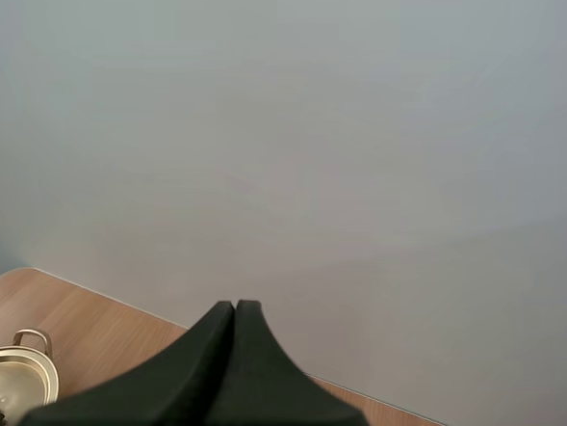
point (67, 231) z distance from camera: 23.0 in.
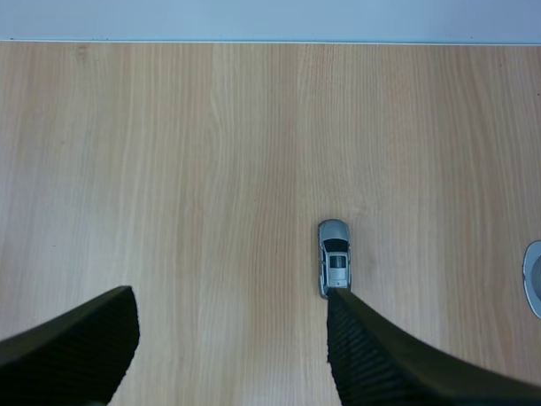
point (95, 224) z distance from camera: 12.2 in.
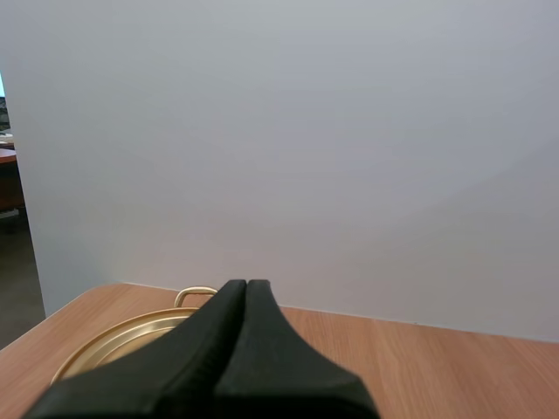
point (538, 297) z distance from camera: 17.6 in.
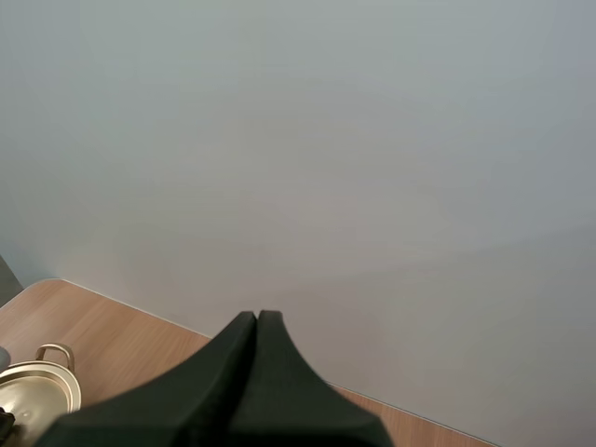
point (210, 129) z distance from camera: 14.6 in.
